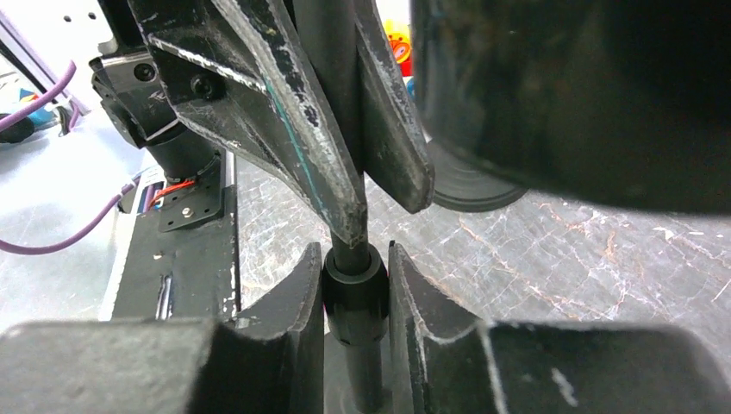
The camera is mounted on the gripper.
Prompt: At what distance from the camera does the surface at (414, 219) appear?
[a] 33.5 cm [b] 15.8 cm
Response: a

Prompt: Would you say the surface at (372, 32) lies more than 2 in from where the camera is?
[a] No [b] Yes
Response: b

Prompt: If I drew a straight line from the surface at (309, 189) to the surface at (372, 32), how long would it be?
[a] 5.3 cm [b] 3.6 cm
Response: b

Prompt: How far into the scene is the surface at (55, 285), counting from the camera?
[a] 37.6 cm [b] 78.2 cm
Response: a

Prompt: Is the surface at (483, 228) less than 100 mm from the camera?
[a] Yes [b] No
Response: b

